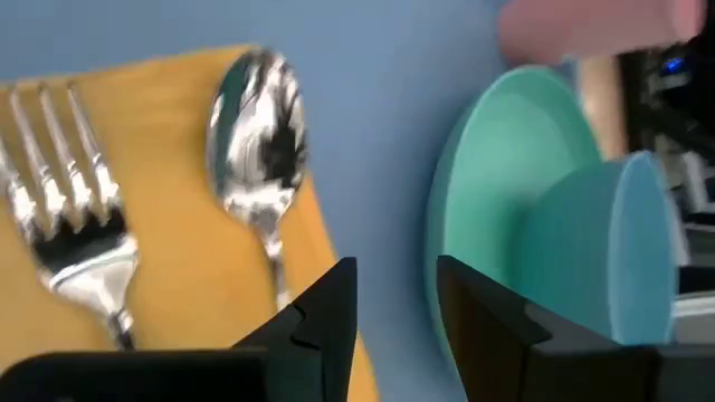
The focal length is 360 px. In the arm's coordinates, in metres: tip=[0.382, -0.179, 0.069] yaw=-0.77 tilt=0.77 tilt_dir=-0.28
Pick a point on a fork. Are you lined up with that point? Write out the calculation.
Fork: at (67, 212)
Where the gripper would land, going straight down: (277, 244)
Offset right in the picture ~ -0.075 m
Offset up in the picture ~ 0.016 m
Picture right, in the arm's axes = (cos(yaw), sin(yaw)) = (cos(-0.77), sin(-0.77)) = (0.718, -0.696)
Picture up, in the arm's axes = (-sin(yaw), cos(yaw)) = (0.696, 0.718)
Move = offset right * picture right + offset up * picture up = -0.075 * (0.718, -0.696) + 0.016 * (0.696, 0.718) = (-0.043, 0.064) m
Target = tip + move = (0.382, -0.179) + (-0.043, 0.064) = (0.339, -0.115) m
Length of the move = sqrt((-0.043)**2 + 0.064**2) = 0.077 m
Lined up (within 0.02 m)? 0.077 >= 0.02, so no
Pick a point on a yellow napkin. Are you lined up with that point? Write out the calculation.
Yellow napkin: at (169, 279)
Where the gripper would land, going straight down: (277, 244)
Offset right in the picture ~ -0.045 m
Offset up in the picture ~ -0.011 m
Picture right, in the arm's axes = (cos(yaw), sin(yaw)) = (cos(-0.77), sin(-0.77)) = (0.718, -0.696)
Picture up, in the arm's axes = (-sin(yaw), cos(yaw)) = (0.696, 0.718)
Move = offset right * picture right + offset up * picture up = -0.045 * (0.718, -0.696) + (-0.011) * (0.696, 0.718) = (-0.040, 0.023) m
Target = tip + move = (0.382, -0.179) + (-0.040, 0.023) = (0.342, -0.156) m
Length of the move = sqrt((-0.040)**2 + 0.023**2) = 0.046 m
Lined up (within 0.02 m)? 0.046 >= 0.02, so no
